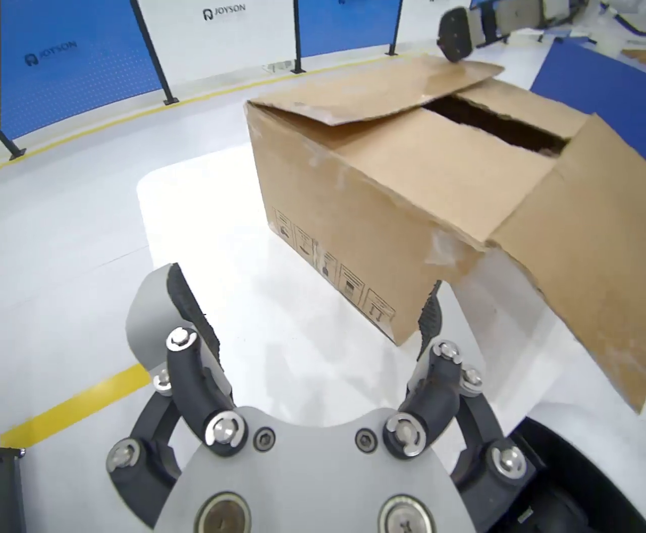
What's the camera depth reading for the box near (428, 165)? I need it in metres.
0.16
Who's farther from the camera here, the point at (417, 166) or the point at (320, 181)?
point at (320, 181)
Which one is more distant from the lens: the point at (362, 39) or the point at (119, 143)?
point at (362, 39)
How far into the scene is the point at (138, 110), counting from the camera? I need it in metres.
2.19
So how far away from us is the point at (433, 29) in this picture? I need it in metres.
3.12
From the camera's point of view, is the point at (125, 288) more than 0.6 m away? Yes or no?
yes
